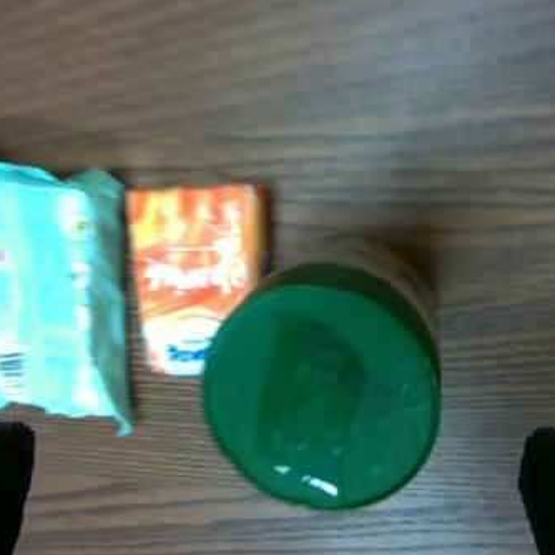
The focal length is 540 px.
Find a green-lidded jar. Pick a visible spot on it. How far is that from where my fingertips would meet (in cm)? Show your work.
Where the fingertips would meet: pixel (278, 453), depth ≈ 9.5 cm
Green-lidded jar: pixel (323, 358), depth ≈ 14.2 cm
Ahead = object depth - fingertip depth = 14.2 - 9.5 = 4.7 cm
Right of the fingertips ≈ 1.2 cm
Down from the fingertips ≈ -0.8 cm
Straight-line distance = √(ahead² + right² + down²) = √(4.7² + 1.2² + (-0.8)²) = 4.9 cm
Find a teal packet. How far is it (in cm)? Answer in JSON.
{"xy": [42, 225], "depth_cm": 21.7}
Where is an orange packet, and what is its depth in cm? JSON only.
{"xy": [196, 225], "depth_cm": 20.5}
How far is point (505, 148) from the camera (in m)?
0.198
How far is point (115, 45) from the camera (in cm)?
22.7
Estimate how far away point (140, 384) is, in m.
0.255
